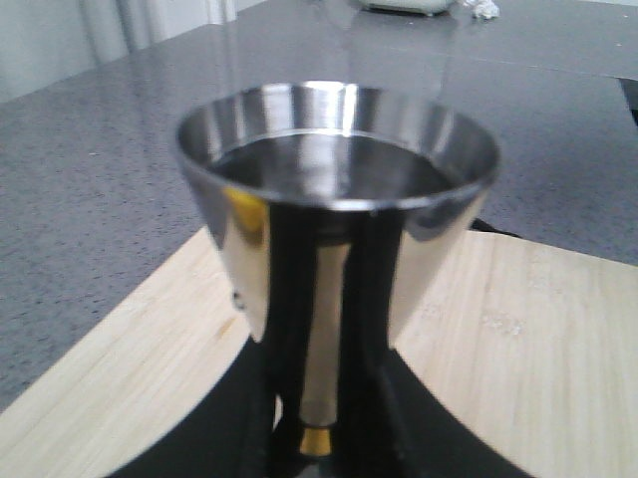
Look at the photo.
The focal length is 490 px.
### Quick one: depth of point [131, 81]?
58.5 cm

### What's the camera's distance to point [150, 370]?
22.5 cm

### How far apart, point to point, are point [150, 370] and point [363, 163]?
16.8 cm

